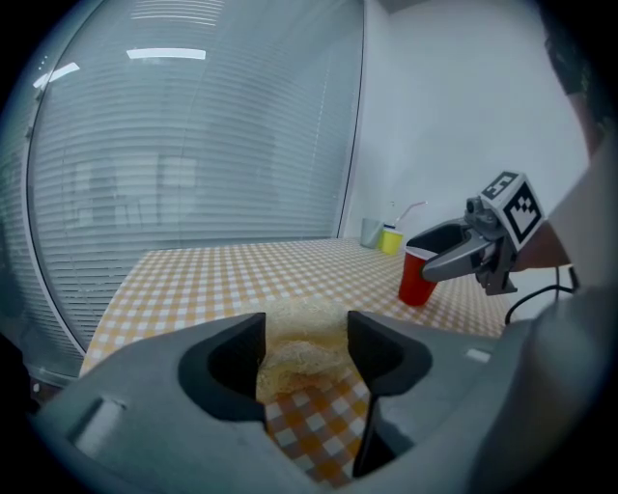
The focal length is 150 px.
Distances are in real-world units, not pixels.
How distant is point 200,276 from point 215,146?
31.5 cm

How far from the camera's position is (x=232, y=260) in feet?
0.873

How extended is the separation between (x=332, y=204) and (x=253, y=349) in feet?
1.818

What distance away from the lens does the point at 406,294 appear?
0.197 m

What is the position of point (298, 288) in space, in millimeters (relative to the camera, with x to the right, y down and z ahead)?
(-14, 64, 212)

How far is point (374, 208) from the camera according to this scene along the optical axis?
1.899 feet

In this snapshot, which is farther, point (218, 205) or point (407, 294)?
point (218, 205)

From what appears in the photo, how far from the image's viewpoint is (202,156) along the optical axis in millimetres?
273

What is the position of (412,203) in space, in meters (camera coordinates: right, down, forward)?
(0.427, -0.178, 0.505)

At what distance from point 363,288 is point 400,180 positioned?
53.3cm

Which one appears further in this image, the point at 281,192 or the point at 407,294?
the point at 281,192

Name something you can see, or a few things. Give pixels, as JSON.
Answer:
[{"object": "yellow sponge", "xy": [303, 346]}]

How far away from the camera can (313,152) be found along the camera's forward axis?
437mm

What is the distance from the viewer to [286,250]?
1.194ft

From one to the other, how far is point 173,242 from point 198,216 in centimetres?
9.7

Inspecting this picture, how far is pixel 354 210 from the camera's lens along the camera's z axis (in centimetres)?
60.6

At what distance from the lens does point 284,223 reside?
46.9 cm
